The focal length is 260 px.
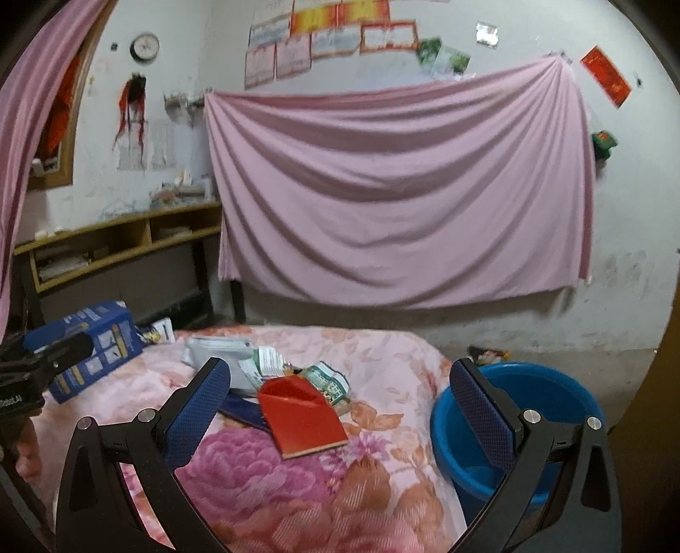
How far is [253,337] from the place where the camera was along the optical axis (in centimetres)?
39.7

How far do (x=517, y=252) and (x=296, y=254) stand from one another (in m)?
0.96

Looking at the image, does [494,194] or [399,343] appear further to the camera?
[494,194]

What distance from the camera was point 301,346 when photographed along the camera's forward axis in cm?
37.6

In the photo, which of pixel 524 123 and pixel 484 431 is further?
pixel 524 123

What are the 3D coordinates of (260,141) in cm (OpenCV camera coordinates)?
(-36.4, -66.8, 106.7)

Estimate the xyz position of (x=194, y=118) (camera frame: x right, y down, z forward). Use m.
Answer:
(-0.881, -1.022, 1.197)

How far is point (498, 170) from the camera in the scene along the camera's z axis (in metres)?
0.84

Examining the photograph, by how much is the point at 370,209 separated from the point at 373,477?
1.01 m

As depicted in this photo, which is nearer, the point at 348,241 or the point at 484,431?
the point at 484,431

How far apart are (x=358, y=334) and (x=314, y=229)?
2.614ft

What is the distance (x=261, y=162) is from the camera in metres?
1.10

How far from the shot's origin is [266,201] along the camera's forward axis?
110.8cm

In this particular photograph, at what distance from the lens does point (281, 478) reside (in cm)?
16.1

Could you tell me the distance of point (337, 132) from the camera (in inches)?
38.26

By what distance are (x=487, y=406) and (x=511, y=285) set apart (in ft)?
3.58

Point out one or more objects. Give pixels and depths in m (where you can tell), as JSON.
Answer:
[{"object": "blue bucket", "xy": [559, 394]}, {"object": "red envelope", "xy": [301, 418], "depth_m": 0.203}, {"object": "floral blanket", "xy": [297, 488], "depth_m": 0.152}, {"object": "green-printed wrapper", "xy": [329, 383], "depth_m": 0.273}]

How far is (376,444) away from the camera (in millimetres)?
199
